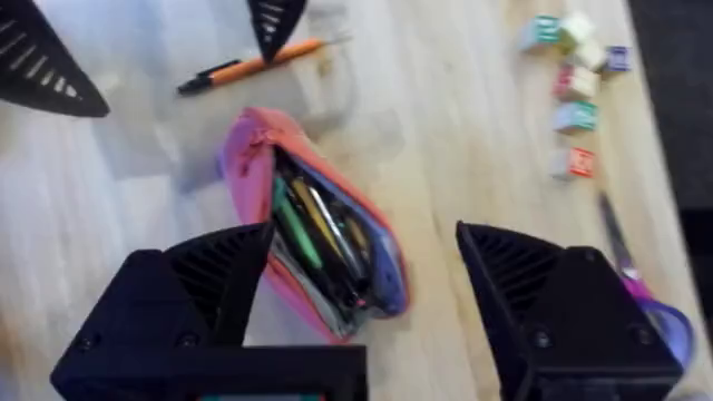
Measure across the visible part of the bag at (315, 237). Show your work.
Physical span ≈ 21.8 cm
Opposite edges: (225, 142), (390, 317)
Span in the image = sqrt((390 - 225)^2 + (317 - 142)^2) = 241 px
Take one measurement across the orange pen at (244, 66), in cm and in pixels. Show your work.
Physical span ≈ 14.8 cm
Opposite edges: (178, 90), (321, 40)
Span in the image = sqrt((321 - 178)^2 + (90 - 40)^2) = 151 px
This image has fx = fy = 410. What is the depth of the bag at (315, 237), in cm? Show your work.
Depth = focal length * physical span / span in the image = 410 * 21.8 / 241 = 37.1 cm
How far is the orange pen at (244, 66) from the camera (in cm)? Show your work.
Depth = focal length * physical span / span in the image = 410 * 14.8 / 151 = 40.2 cm
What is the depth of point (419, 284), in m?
0.427
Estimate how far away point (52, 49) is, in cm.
20.8
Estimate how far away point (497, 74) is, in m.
0.468
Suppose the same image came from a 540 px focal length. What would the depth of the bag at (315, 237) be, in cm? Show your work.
Depth = focal length * physical span / span in the image = 540 * 21.8 / 241 = 48.8 cm
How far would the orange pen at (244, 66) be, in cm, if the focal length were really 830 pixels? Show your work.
Depth = focal length * physical span / span in the image = 830 * 14.8 / 151 = 81.4 cm
